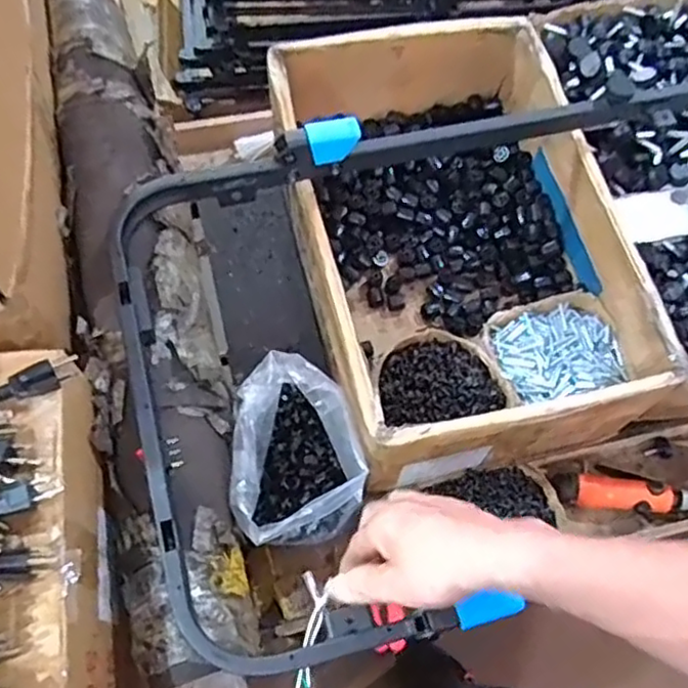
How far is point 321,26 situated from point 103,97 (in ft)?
3.494

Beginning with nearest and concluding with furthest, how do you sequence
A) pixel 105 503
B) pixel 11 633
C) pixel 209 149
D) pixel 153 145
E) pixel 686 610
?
1. pixel 686 610
2. pixel 11 633
3. pixel 105 503
4. pixel 153 145
5. pixel 209 149

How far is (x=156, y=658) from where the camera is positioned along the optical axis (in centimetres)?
55.4

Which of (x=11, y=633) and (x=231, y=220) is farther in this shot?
(x=231, y=220)

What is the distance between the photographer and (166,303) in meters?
0.683

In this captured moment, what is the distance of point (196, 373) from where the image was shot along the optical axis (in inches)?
26.45

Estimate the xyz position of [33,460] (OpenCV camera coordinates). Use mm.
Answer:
(-244, 92, 536)

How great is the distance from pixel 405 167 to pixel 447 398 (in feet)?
1.154

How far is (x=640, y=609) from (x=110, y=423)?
46.9cm

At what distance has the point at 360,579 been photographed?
499 mm

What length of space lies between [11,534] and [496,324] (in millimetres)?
562

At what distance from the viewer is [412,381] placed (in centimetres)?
78.2

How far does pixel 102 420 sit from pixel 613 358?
0.564 m

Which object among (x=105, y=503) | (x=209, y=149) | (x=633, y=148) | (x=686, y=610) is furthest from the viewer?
(x=209, y=149)

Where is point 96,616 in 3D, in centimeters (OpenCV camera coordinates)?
(-20.9, 23.0, 56.1)

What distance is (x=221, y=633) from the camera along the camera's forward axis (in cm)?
56.1

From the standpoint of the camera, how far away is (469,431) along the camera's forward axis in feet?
2.154

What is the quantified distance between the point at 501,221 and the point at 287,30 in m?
1.029

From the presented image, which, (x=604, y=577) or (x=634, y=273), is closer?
(x=604, y=577)

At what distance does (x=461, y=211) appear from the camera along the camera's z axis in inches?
36.99

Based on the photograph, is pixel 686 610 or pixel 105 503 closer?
pixel 686 610

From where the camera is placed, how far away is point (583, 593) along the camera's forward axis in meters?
0.421

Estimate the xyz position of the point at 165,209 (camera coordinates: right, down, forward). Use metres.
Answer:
(-0.189, -0.140, 0.745)
